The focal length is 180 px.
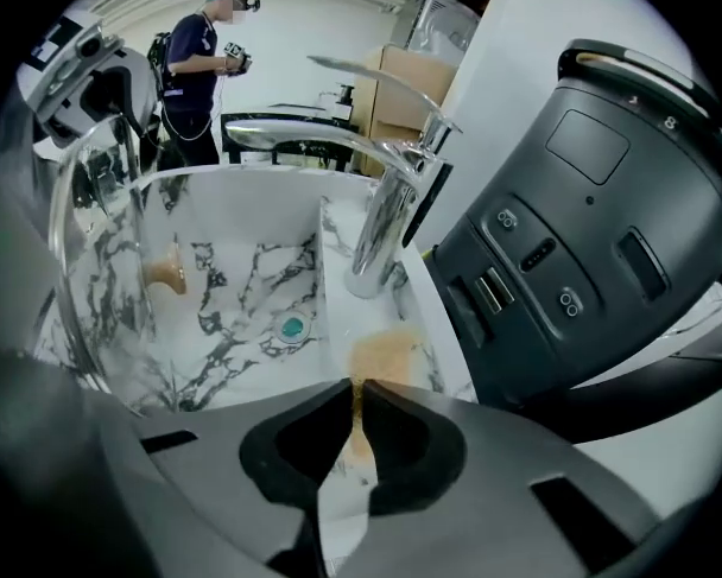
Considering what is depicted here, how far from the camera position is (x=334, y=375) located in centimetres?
15.9

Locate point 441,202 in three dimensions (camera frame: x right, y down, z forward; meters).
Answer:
(0.326, -0.352, 0.655)

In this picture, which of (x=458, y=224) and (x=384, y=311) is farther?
(x=458, y=224)

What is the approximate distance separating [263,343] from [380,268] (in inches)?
8.84

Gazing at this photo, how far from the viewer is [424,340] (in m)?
0.16

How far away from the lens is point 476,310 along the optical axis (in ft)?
1.46

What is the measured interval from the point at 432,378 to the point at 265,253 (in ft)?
1.27

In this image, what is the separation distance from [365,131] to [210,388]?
2.777 ft

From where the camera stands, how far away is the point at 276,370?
0.24 metres

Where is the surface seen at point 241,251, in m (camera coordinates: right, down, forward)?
(-0.262, -0.084, 0.347)

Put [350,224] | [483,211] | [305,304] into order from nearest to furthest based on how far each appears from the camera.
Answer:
[350,224], [305,304], [483,211]

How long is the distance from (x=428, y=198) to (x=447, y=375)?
141 millimetres

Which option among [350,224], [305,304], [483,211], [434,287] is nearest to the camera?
[434,287]

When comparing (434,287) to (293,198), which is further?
(293,198)

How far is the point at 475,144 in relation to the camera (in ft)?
1.51

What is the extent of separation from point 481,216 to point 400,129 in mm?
430

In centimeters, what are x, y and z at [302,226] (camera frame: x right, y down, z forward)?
(-12.6, -13.5, 36.2)

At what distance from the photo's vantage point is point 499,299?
15.08 inches

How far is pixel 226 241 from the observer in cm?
34.3

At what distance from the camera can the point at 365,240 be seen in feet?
0.52

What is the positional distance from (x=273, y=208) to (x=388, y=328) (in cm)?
30.8

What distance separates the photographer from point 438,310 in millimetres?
174

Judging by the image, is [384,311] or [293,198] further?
[293,198]
